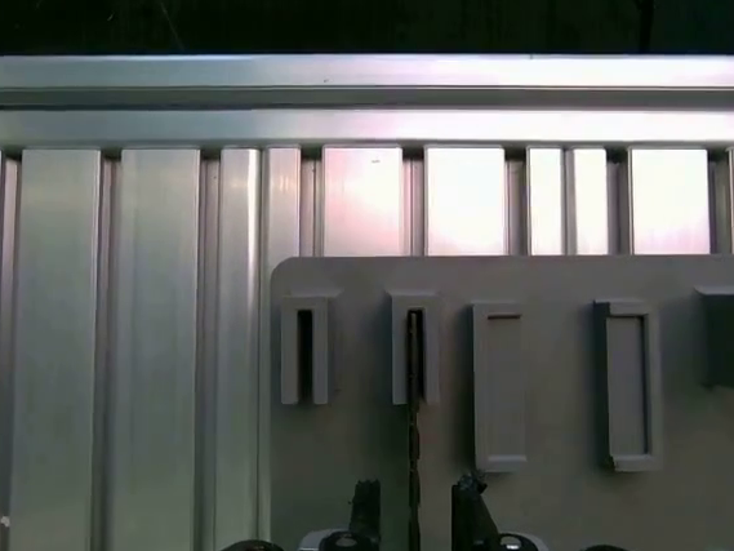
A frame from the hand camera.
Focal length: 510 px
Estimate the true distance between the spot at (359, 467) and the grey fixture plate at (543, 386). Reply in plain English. In the real scene, the spot at (359, 467) and the grey fixture plate at (543, 386) are separated by 7.4 cm, point to point.
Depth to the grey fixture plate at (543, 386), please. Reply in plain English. The distance between the camera and the grey fixture plate at (543, 386) comes out to 18.7 cm.
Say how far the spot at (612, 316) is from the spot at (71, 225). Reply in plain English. distance from the spot at (612, 316) to the spot at (71, 225) is roughly 20.4 cm
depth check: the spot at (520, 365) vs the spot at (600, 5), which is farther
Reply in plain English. From the camera's viewpoint, the farther of the spot at (520, 365) and the spot at (600, 5) is the spot at (600, 5).
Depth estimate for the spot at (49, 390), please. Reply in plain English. The photo places the spot at (49, 390) at a depth of 19.4 cm.
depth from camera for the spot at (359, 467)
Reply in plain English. The spot at (359, 467) appears at a camera distance of 18.7 cm.
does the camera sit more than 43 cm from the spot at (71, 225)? no
